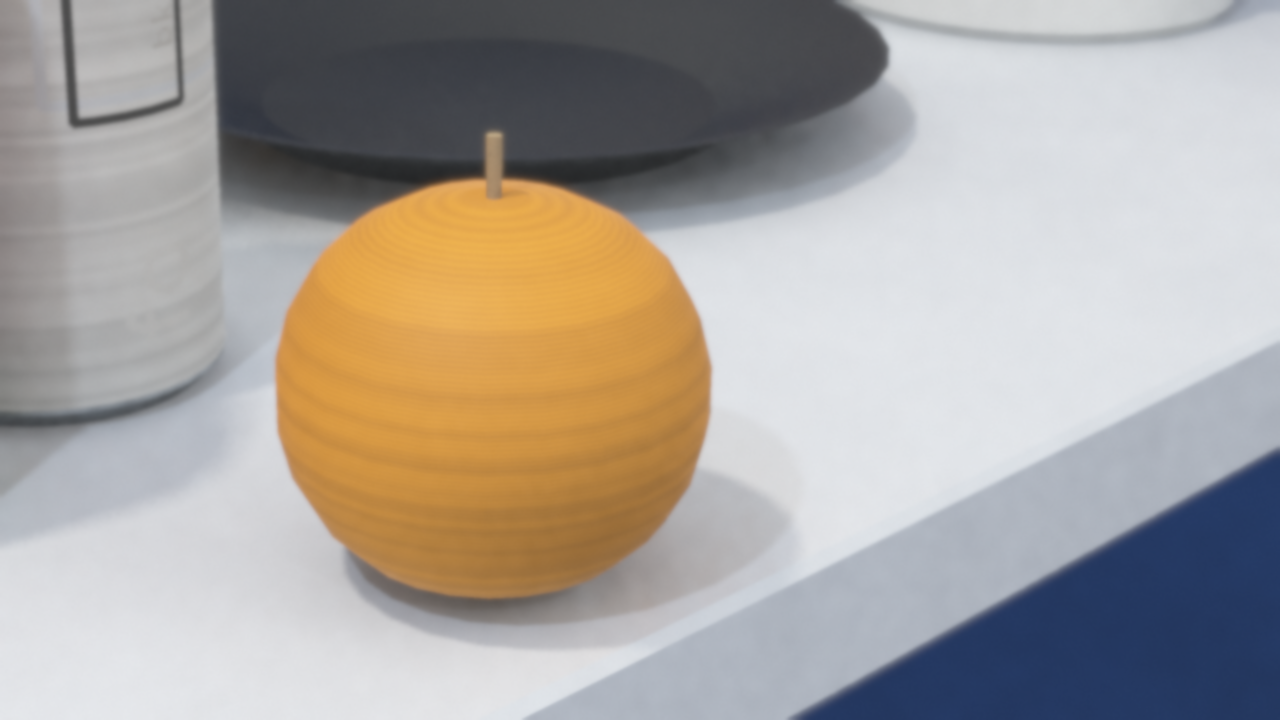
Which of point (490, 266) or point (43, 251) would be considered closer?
point (490, 266)

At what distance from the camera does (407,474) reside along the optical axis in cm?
37.8

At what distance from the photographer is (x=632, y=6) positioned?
0.718m

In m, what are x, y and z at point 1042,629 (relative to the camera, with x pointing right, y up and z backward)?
(0.167, -0.112, -1.054)

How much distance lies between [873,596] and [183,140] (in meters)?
0.149

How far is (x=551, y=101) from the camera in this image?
655mm

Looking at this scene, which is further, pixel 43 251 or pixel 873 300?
pixel 873 300

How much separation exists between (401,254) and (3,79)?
98mm

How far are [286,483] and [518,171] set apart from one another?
15.7cm

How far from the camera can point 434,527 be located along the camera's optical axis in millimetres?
381

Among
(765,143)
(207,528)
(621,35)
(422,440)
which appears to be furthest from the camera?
(621,35)

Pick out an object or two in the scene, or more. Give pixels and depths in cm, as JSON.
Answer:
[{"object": "plate", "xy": [529, 81], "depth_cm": 67.2}]

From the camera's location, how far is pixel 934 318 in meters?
0.530

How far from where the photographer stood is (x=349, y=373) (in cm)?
37.9

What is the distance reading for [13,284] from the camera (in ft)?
1.487

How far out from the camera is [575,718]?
0.389m

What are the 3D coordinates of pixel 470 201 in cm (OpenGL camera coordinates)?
(-2.6, 2.5, -39.4)

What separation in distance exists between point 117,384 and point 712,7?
0.944 feet
